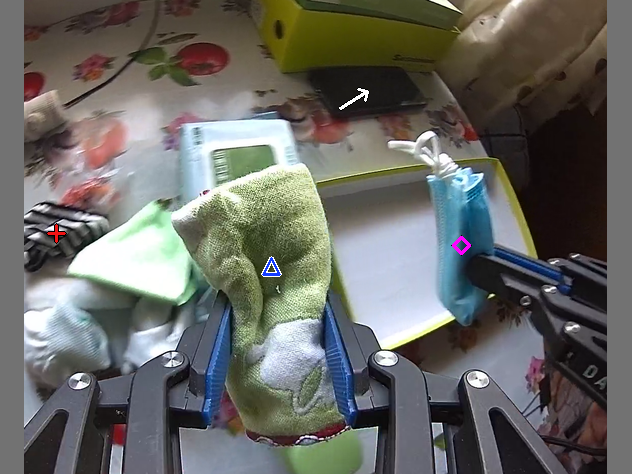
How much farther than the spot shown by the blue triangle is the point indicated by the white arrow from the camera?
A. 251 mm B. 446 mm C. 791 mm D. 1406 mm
A
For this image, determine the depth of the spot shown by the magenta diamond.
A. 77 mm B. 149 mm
B
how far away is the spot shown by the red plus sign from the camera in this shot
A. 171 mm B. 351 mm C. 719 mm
A
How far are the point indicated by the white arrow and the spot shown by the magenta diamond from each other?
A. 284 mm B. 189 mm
A
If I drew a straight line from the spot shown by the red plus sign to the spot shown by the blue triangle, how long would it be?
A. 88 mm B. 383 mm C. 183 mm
C
